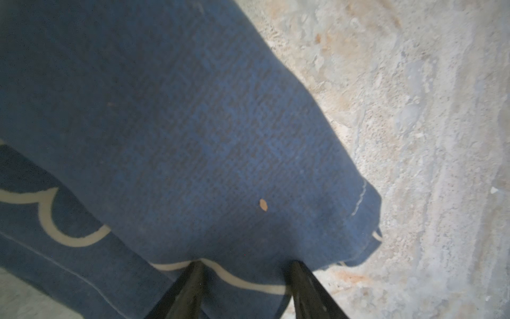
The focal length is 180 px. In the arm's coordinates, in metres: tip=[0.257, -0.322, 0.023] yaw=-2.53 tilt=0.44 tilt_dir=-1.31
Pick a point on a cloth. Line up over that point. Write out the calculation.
Cloth: pixel (153, 103)
Where the gripper would land: (248, 252)
Offset right in the picture ≈ -0.041 m
Offset up in the picture ≈ 0.073 m
Picture right, in the arm's axes = (cos(yaw), sin(yaw)) = (cos(-2.53), sin(-2.53)) = (-0.819, -0.574)
Picture up, in the arm's axes = (-sin(yaw), cos(yaw)) = (0.574, -0.819)
Move = offset right × picture right + offset up × picture up = -0.041 × (-0.819, -0.574) + 0.073 × (0.574, -0.819) = (0.075, -0.036) m
Goal = tip + move = (0.257, -0.322) + (0.075, -0.036) = (0.332, -0.358) m
Length of the move = √(0.075² + (-0.036)²) = 0.083 m
Lined up before the move (within 0.02 m)? 0.083 ≥ 0.02, so no
